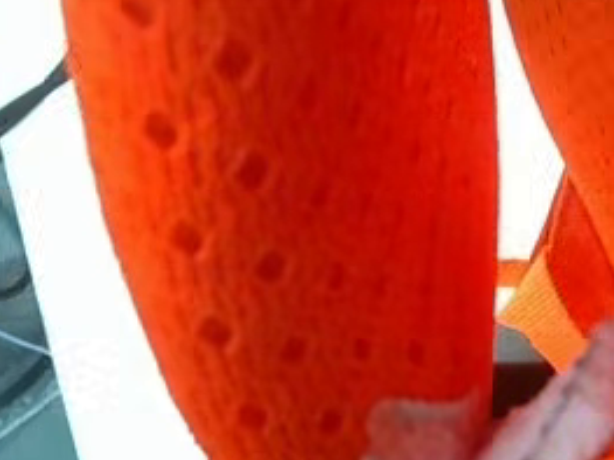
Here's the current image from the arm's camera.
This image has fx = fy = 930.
- distance camera the point at (356, 265)
- about 5.6 centimeters
- If I'm looking through this camera, how far away is the point at (323, 365)?
- about 5.6 centimeters
- Distance from camera to the point at (346, 335): does it exceed 8 centimeters?
- no
